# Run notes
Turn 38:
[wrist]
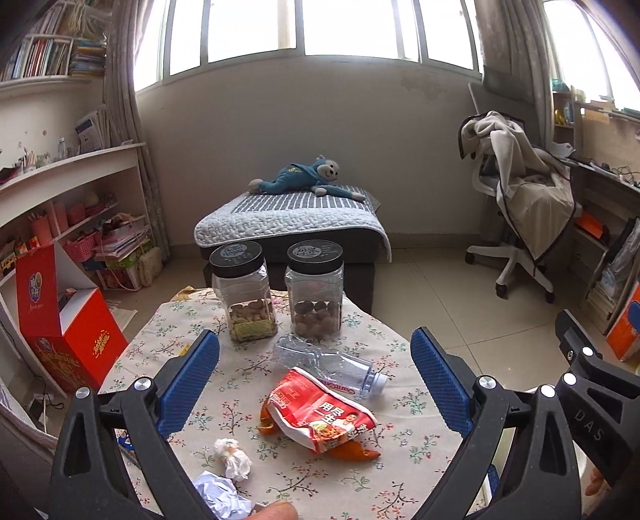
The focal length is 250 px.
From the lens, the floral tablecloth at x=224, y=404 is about 12.3 inches away.
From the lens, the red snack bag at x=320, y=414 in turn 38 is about 10.5 inches away.
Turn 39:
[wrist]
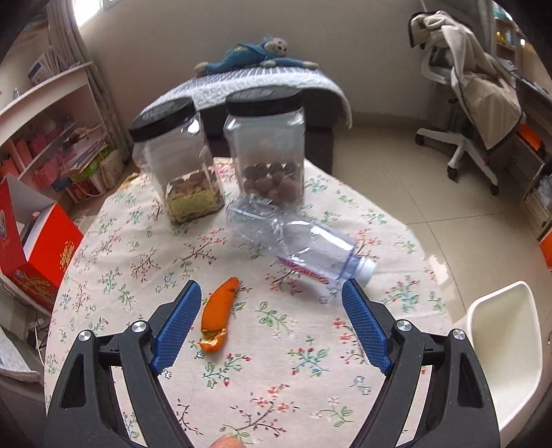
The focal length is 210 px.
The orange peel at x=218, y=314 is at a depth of 7.7 inches.
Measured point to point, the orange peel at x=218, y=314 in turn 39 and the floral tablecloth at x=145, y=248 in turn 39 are 6.6 inches apart.
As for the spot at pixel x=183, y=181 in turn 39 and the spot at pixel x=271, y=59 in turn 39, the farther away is the spot at pixel x=271, y=59 in turn 39.
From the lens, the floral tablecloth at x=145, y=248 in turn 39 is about 10.9 inches away.
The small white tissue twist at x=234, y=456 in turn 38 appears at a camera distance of 8.4 inches.
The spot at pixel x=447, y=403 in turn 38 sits 2.8 inches from the camera.
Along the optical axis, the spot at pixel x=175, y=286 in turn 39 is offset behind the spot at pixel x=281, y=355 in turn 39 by 2.4 inches.
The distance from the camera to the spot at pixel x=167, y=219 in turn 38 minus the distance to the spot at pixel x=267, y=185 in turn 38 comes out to 13.4 inches.
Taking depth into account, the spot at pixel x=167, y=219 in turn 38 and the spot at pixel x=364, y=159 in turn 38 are 45.2 inches apart.
